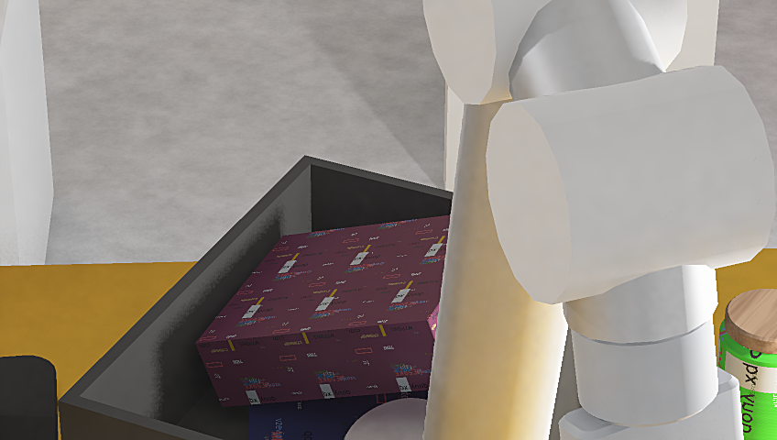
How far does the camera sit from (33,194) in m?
3.450

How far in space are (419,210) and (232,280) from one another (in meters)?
0.177

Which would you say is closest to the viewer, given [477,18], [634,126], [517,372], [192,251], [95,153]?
[634,126]

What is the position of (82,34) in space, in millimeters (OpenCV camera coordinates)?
(-530, -322, 4219)

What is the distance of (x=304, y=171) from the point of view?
209.1 centimetres

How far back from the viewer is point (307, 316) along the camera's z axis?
1.917 m

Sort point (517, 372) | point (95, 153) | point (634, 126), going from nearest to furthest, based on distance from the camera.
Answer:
1. point (634, 126)
2. point (517, 372)
3. point (95, 153)

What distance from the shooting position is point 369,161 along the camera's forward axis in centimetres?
385.5

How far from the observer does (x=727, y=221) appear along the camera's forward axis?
46.74 inches

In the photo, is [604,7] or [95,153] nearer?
[604,7]

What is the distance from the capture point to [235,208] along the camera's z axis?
12.248 feet

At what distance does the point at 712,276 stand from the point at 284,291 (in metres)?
0.788

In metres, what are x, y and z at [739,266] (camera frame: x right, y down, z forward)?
(0.315, 0.042, 2.185)

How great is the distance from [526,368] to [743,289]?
0.741 metres

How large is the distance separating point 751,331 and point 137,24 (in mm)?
2495

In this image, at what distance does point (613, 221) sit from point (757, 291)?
2.657 ft

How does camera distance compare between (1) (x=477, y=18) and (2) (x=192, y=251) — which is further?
(2) (x=192, y=251)

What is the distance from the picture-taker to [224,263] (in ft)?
6.521

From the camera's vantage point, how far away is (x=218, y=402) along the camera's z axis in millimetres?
2001

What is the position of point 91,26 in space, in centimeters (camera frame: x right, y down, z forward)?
(-51.8, -33.8, 424.5)

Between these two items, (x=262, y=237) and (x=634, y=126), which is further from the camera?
(x=262, y=237)

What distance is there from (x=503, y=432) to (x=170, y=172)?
2383mm

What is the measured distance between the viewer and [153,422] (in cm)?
178.3
